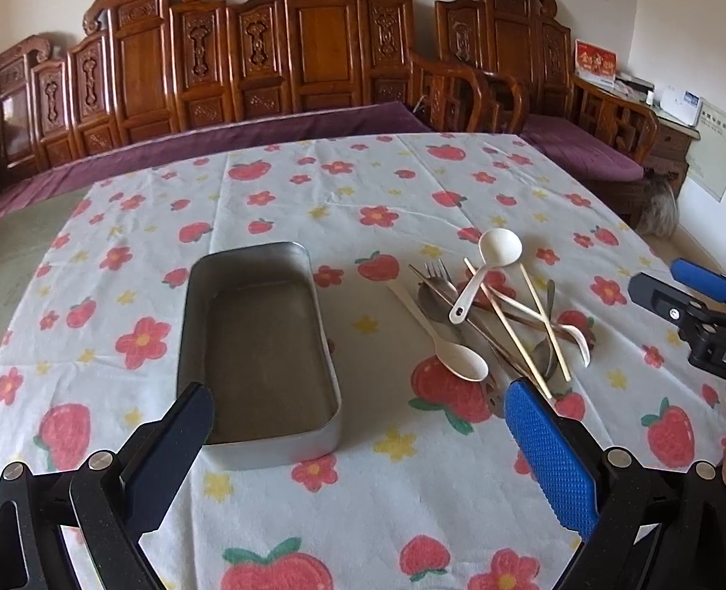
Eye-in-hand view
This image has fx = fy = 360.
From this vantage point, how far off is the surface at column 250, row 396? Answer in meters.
0.295 meters
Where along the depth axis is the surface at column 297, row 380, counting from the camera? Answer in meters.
0.310 meters
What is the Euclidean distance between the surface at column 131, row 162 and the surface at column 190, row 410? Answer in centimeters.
120.3 centimeters
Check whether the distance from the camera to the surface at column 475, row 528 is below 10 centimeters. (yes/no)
no
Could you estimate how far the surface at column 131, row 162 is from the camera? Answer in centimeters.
94.9 centimeters
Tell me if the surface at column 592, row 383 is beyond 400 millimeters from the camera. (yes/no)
no
